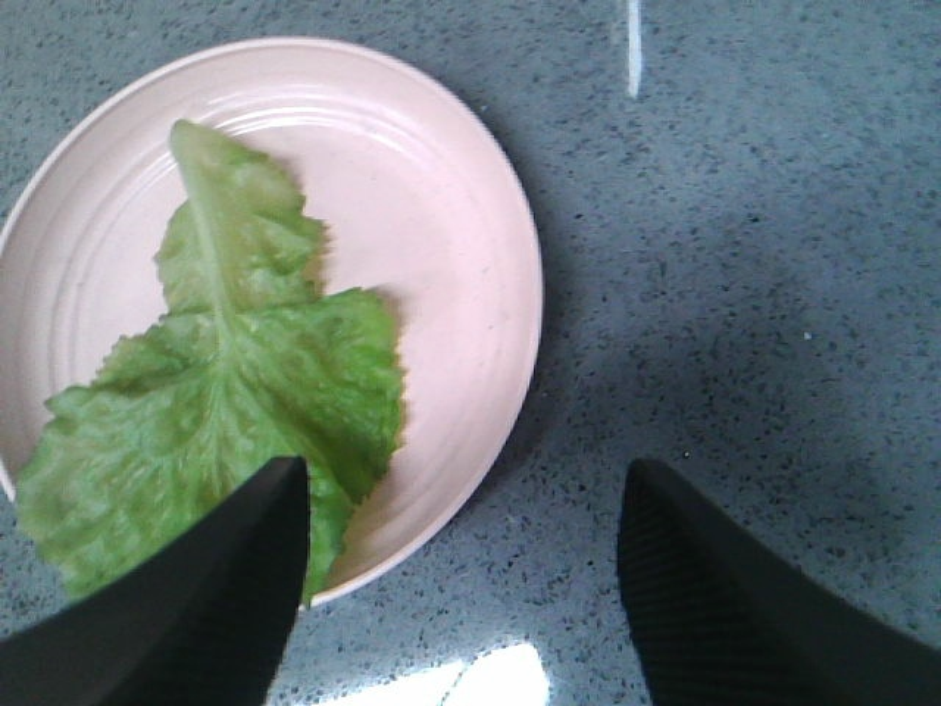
**tcp to the lettuce leaf at (256,368) along the approach axis, how far
A) 11 in B) 7 in C) 5 in**
C)

**How much does the wrist need to advance for the fingertips to be even with the plate at (413,187)?
A) 1 in B) 3 in C) 7 in D) 2 in**
C)

**Work out how far left or right the lettuce leaf at (256,368) is from the claw.
A) left 3 in B) right 3 in**
A)

